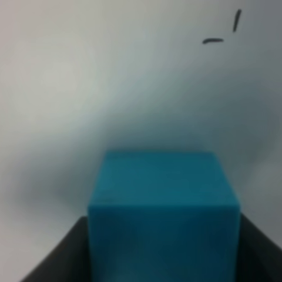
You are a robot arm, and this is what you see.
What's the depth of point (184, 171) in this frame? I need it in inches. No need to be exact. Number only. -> 5
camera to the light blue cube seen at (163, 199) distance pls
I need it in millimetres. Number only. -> 105
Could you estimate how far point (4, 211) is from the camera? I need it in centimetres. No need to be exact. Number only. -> 14
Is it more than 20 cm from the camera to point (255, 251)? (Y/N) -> N.
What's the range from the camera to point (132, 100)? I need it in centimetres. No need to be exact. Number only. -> 13
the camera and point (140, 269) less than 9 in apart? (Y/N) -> Y.
